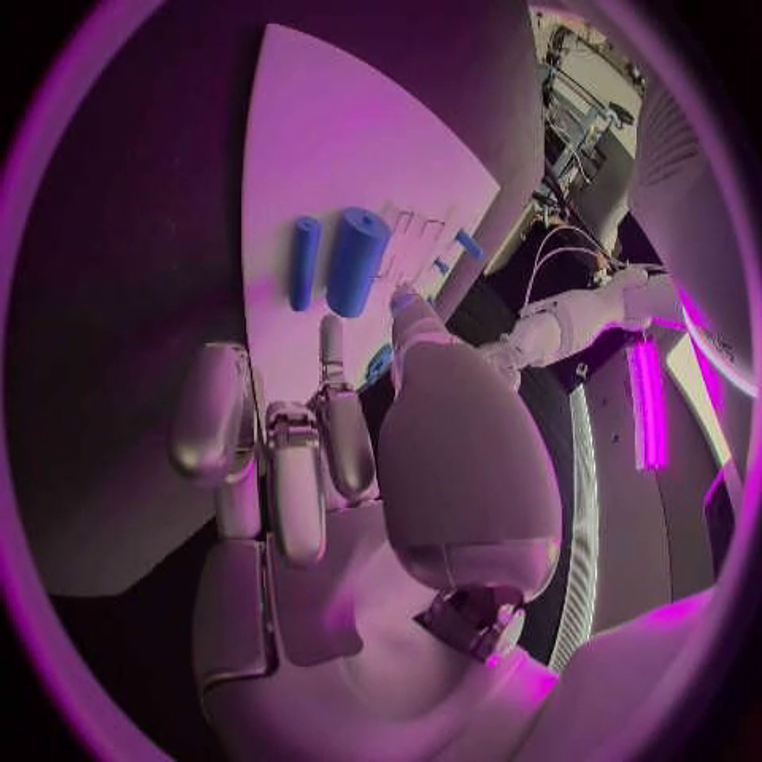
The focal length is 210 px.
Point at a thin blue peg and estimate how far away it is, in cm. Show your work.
Pixel: (305, 262)
Edges: (299, 310), (308, 216)
Apparent size = √((308 - 299)² + (310 - 216)²) = 94 px
True size ≈ 4.9 cm
Depth = focal length × true size / apparent size = 210 × 4.9 / 94 = 10.9 cm
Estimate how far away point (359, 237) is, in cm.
11.4
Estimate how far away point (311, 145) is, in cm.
8.0
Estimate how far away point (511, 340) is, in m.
0.40
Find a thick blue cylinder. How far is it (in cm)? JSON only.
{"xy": [356, 259], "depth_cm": 12.4}
